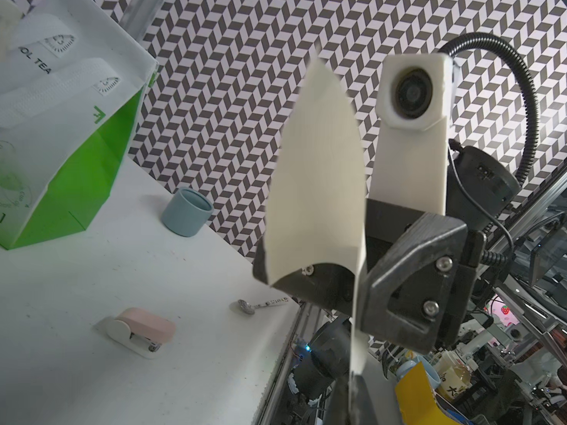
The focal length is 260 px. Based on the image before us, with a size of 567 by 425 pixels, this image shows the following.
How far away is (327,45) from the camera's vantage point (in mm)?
645

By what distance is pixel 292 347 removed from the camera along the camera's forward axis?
1.682ft

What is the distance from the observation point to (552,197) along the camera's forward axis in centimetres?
52.8

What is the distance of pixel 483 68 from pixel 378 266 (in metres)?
0.741

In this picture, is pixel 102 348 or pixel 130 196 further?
pixel 130 196

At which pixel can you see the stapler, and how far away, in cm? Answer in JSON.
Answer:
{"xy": [139, 334], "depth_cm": 34.3}

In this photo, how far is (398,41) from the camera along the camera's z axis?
605 mm

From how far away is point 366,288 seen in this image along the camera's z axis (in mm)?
75

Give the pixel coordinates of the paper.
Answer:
(317, 180)

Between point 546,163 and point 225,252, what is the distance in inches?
32.75

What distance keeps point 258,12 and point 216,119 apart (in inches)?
9.83

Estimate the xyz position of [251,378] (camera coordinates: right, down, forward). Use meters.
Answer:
(-0.047, 0.247, 0.408)

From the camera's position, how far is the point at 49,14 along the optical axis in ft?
1.151

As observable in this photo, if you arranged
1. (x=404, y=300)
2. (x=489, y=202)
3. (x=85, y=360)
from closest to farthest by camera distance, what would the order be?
1. (x=404, y=300)
2. (x=489, y=202)
3. (x=85, y=360)

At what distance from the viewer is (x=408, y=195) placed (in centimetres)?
14.4

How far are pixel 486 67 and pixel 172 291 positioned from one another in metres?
0.804

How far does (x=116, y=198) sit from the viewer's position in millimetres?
562

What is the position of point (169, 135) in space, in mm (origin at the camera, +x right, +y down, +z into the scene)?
(-282, -181, 769)

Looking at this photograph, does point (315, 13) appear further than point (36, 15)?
Yes
